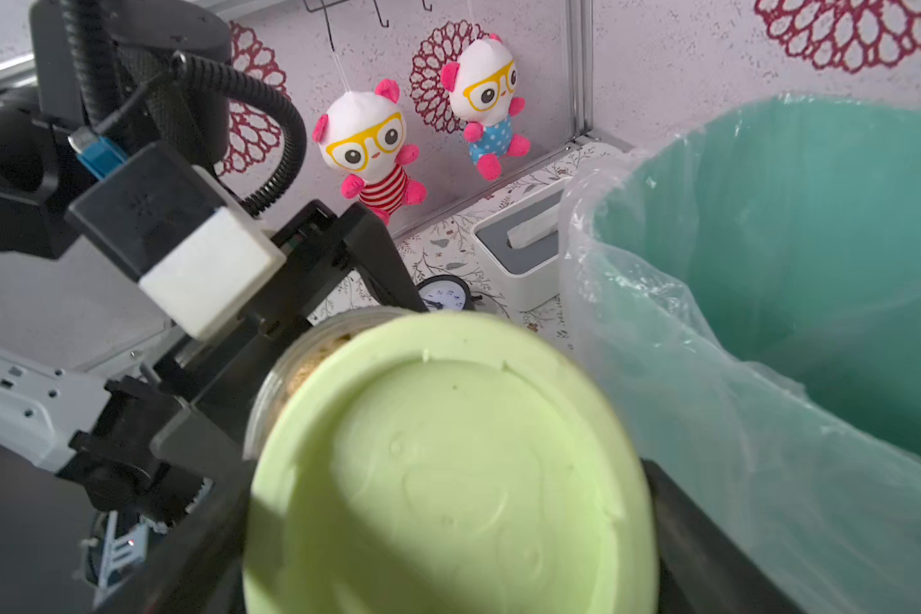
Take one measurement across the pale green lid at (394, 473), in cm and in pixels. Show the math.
Physical size ≈ 6.9 cm
Endpoints: (254, 473), (643, 473)
Size in the image = 643 − 254 = 389 px
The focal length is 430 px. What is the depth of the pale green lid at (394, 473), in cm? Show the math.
Depth = focal length × physical size / size in the image = 430 × 6.9 / 389 = 7.6 cm
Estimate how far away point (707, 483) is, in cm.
19.0
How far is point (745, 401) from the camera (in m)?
0.156
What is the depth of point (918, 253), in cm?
26.4
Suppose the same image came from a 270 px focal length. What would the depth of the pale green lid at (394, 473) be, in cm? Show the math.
Depth = focal length × physical size / size in the image = 270 × 6.9 / 389 = 4.8 cm
